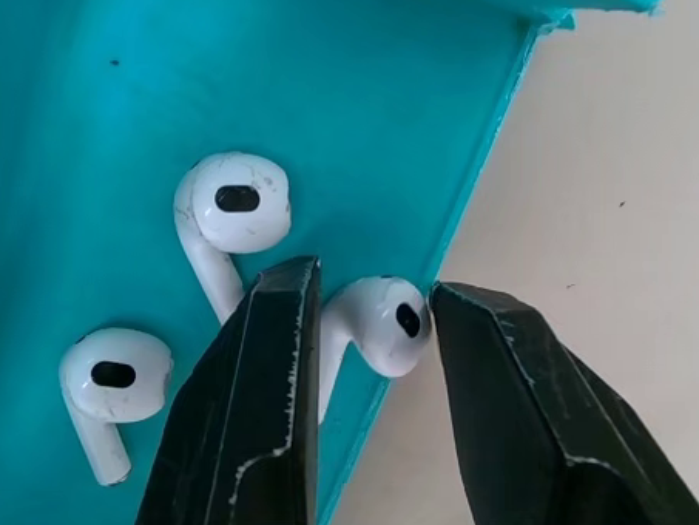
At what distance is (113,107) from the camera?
9.2cm

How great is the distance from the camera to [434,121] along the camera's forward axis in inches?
3.85

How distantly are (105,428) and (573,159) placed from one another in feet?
0.30

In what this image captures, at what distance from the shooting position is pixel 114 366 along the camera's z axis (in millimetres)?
99

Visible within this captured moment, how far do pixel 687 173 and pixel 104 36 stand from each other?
0.327 feet

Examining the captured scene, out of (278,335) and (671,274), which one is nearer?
(278,335)

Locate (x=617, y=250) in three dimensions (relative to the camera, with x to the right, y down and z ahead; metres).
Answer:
(0.049, -0.002, 0.112)

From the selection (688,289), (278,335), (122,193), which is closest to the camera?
(278,335)

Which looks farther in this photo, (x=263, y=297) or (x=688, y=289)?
(x=688, y=289)

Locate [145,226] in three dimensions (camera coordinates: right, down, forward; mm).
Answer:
(-33, -6, 99)

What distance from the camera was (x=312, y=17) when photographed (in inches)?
3.64

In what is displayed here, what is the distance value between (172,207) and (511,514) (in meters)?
0.07

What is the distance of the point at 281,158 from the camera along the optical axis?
98 mm

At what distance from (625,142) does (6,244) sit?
0.10 metres

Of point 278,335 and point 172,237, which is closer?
point 278,335

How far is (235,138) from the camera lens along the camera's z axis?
96mm

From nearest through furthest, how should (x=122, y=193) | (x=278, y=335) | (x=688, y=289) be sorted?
(x=278, y=335) → (x=122, y=193) → (x=688, y=289)

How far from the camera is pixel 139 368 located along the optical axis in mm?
101

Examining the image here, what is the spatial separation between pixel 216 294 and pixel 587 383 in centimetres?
5.9

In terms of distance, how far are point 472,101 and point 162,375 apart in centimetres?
6.9

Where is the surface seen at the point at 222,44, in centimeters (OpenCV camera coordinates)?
(-1.9, -3.3, 9.2)

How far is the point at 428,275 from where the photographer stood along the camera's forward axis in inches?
4.20

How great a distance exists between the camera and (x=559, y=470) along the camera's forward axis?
62mm
